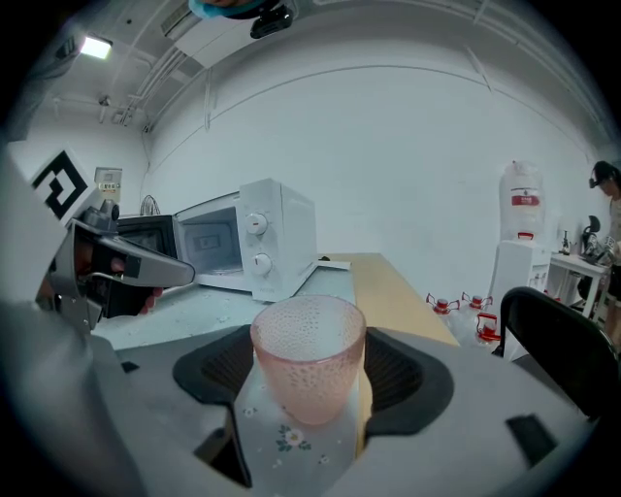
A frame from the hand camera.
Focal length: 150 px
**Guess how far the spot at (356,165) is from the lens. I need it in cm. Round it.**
The camera sees the spot at (356,165) at a depth of 76 cm.

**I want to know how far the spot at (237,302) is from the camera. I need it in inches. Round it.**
Measured from the camera, the spot at (237,302) is 12 in away.

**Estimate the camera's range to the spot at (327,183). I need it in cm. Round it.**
The spot at (327,183) has a depth from the camera of 83 cm.

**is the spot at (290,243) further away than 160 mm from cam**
yes

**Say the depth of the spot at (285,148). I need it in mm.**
The spot at (285,148) lies at roughly 850 mm from the camera.

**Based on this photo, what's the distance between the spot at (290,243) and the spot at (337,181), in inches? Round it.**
The direct distance between the spot at (290,243) and the spot at (337,181) works out to 27 in.

